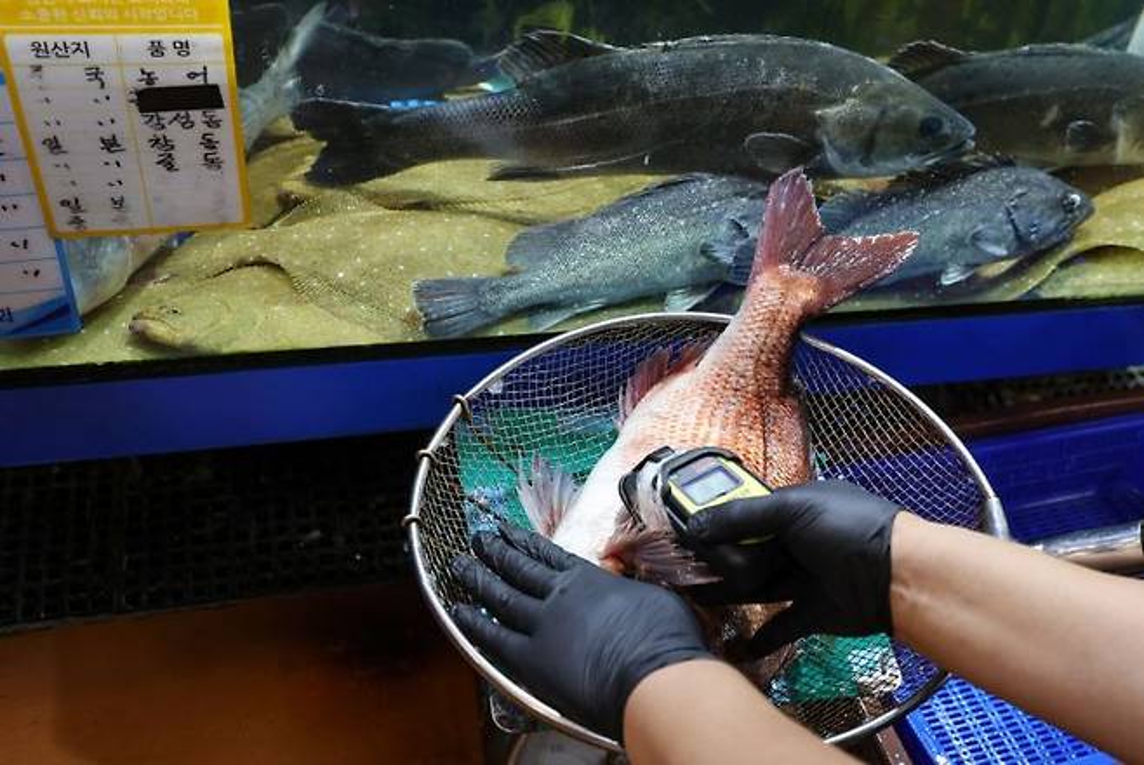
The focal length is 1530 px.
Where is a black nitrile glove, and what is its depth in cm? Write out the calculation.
Pixel: (571, 625)
Edge pixels: (452, 565), (706, 656)
Span in pixels = sqrt((706 - 452)**2 + (656 - 565)**2) = 270 px
Real span ~ 17.6 cm
Depth = focal length * real span / span in pixels = 1530 * 17.6 / 270 = 99.7 cm
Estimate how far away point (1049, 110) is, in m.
1.383
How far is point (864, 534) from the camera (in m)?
1.001
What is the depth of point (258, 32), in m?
1.113
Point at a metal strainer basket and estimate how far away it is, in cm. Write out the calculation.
Pixel: (579, 430)
Edge pixels: (433, 440), (1002, 534)
Span in pixels = sqrt((1002 - 433)**2 + (534 - 440)**2) = 577 px
Real span ~ 47.0 cm
Depth = focal length * real span / span in pixels = 1530 * 47.0 / 577 = 124.6 cm
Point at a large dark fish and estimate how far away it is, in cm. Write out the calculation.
Pixel: (659, 115)
Edge pixels: (294, 120), (951, 110)
Span in pixels = sqrt((951 - 294)**2 + (120 - 110)**2) = 657 px
Real span ~ 54.9 cm
Depth = focal length * real span / span in pixels = 1530 * 54.9 / 657 = 127.8 cm
